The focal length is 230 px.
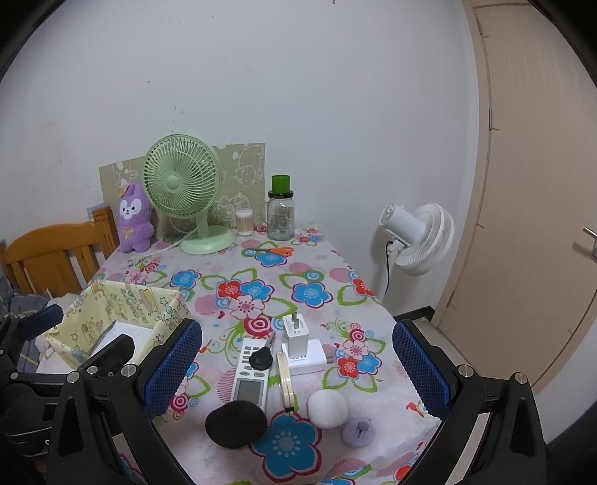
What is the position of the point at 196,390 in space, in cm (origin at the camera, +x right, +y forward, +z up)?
(-13.4, 24.8, -18.0)

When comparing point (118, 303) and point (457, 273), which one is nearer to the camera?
point (118, 303)

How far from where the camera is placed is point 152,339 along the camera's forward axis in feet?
0.686

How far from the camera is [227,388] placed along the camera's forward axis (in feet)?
0.842

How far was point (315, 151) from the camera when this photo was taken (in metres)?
0.708

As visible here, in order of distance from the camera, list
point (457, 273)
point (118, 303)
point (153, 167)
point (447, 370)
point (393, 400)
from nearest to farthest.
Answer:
point (447, 370), point (393, 400), point (118, 303), point (153, 167), point (457, 273)

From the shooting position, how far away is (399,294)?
1167mm

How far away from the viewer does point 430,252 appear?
2.146 feet

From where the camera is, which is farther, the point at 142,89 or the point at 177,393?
the point at 142,89

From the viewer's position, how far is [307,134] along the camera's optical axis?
673 mm

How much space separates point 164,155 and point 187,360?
1.678ft

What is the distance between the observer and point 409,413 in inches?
8.50

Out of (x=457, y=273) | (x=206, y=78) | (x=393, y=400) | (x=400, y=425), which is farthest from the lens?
(x=457, y=273)

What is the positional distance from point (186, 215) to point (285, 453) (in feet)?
1.776

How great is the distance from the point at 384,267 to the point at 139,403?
106.9cm

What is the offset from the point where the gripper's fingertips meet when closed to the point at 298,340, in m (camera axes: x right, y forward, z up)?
(0.002, 0.137, -0.067)

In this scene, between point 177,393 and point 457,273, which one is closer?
point 177,393

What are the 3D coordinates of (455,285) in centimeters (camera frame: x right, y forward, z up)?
(92.6, 109.4, -17.4)

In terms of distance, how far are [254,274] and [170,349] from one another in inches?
16.91

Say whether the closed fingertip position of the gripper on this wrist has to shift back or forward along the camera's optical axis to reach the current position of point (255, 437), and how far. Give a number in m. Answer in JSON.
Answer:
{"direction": "forward", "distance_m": 0.057}

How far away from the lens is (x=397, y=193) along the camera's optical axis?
84.9 centimetres

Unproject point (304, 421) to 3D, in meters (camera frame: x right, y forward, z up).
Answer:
(0.009, 0.221, -0.197)

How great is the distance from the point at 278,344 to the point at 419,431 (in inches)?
9.54

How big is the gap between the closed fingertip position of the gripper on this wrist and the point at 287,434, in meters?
0.185

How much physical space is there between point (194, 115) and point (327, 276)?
613 mm

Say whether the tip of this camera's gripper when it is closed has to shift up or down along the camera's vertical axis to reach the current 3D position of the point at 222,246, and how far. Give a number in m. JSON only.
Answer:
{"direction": "up", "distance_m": 0.061}

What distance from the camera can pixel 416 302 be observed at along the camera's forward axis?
1.240 m
